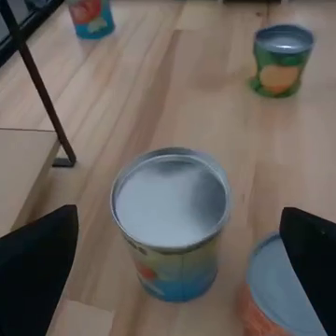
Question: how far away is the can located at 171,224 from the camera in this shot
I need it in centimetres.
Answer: 16.2 centimetres.

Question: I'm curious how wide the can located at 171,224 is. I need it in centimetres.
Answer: 5.8 centimetres.

